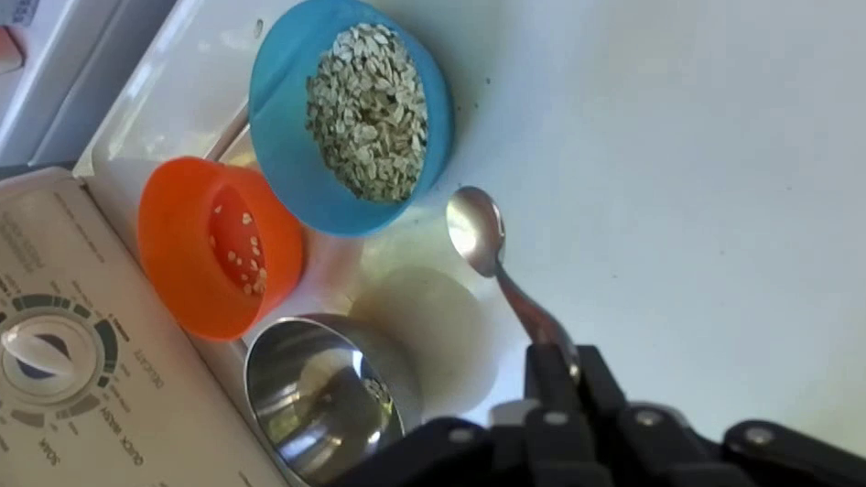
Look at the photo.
> Does a leftward nudge carry the orange bowl located at <219, 233> away from the centre or toward the centre of the image?
away from the centre
> To fix the centring error on the orange bowl located at <219, 233>, should the camera be rotated left or right?
left
